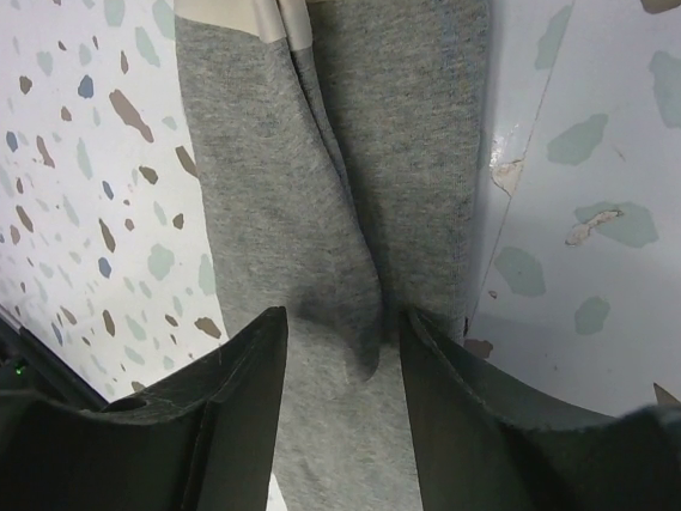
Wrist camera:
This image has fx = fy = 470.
From where the picture was taken, the spot at (564,408) is about 7.3 centimeters away.
Of the spot at (381,382) and the spot at (34,371), the one with the larger depth is the spot at (34,371).
The real-world distance between the spot at (314,482) and the spot at (381,382) is approximately 7.7 centimeters.
Straight-line distance, the spot at (84,224) to the spot at (353,409): 19.1 centimeters.
The range from the camera to the spot at (84,224) is 26.8 centimeters.
